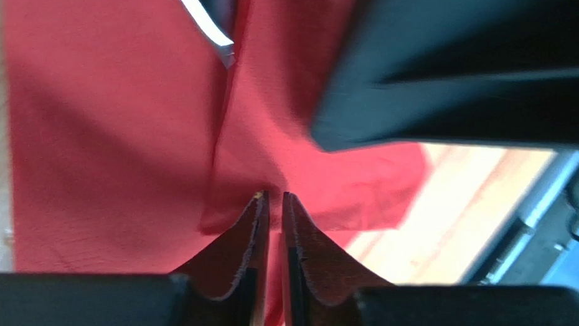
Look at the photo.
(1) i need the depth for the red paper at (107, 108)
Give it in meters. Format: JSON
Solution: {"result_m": 0.110}
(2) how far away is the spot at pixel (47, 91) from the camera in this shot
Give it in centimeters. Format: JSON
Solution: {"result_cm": 9.9}
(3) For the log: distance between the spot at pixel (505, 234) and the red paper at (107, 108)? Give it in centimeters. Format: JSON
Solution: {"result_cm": 32.9}
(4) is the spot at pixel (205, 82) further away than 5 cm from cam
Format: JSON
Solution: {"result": true}
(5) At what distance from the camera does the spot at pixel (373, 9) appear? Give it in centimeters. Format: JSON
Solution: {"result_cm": 7.6}
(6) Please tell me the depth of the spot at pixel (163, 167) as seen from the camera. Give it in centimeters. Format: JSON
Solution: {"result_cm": 12.7}
